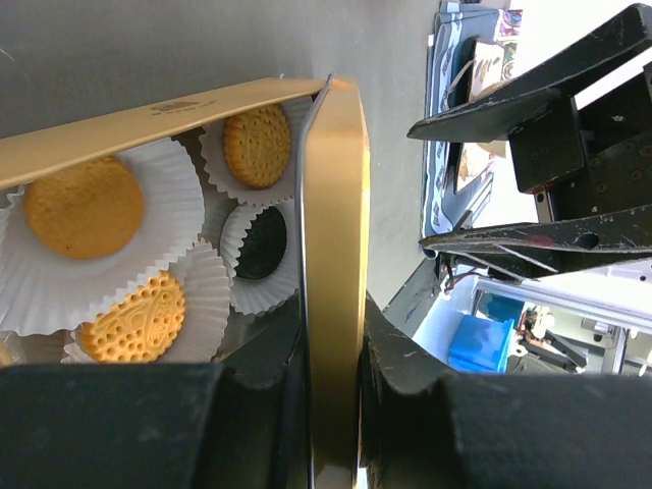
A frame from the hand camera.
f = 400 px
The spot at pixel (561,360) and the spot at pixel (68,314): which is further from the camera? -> Given the spot at pixel (561,360) and the spot at pixel (68,314), the farther one from the lens is the spot at pixel (561,360).
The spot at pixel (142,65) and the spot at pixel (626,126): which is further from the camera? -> Given the spot at pixel (142,65) and the spot at pixel (626,126), the farther one from the lens is the spot at pixel (626,126).
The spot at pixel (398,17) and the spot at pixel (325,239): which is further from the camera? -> Given the spot at pixel (398,17) and the spot at pixel (325,239), the farther one from the lens is the spot at pixel (398,17).
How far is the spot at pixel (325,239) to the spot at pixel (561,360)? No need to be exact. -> Straight-line distance, the spot at pixel (325,239) to the spot at pixel (561,360): 171 cm.
